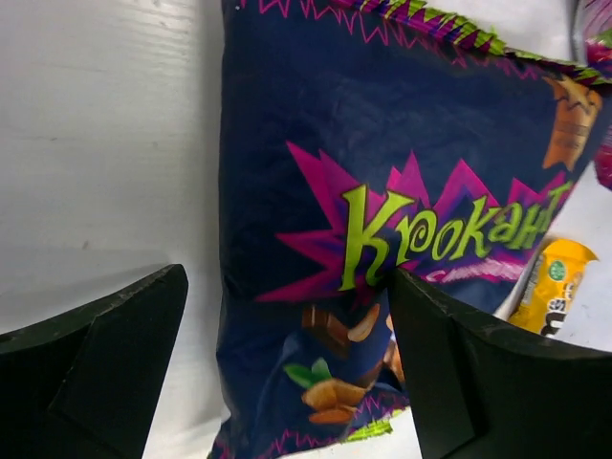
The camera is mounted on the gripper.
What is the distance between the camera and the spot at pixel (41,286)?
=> around 0.139 m
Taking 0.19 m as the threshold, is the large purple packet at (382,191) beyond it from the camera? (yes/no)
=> no
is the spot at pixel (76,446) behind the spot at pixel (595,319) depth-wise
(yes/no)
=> no
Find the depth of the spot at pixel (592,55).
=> around 0.210 m
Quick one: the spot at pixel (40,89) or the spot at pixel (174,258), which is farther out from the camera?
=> the spot at pixel (174,258)
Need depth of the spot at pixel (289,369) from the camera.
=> around 0.163 m
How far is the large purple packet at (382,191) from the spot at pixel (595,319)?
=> around 0.419 m
